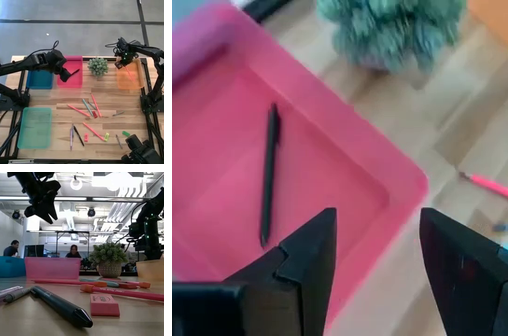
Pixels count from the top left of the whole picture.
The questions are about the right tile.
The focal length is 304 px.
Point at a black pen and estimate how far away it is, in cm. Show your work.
Position in the image: (268, 172)
Edge pixels: (264, 247), (275, 103)
Span in pixels = sqrt((275 - 264)**2 + (247 - 103)**2) = 144 px
True span ~ 14.5 cm
Distance = focal length * true span / span in pixels = 304 * 14.5 / 144 = 30.6 cm
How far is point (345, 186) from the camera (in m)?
0.317
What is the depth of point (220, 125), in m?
0.303
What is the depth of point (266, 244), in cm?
28.6
